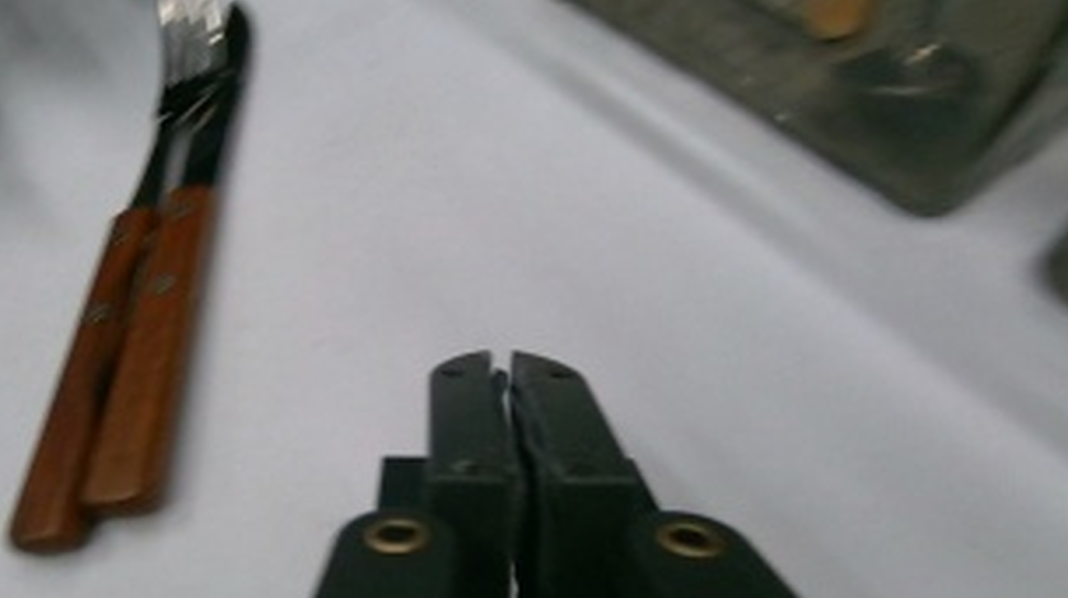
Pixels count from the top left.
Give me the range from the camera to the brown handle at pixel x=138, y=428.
About 17.0cm

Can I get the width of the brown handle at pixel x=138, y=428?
About 1.5cm

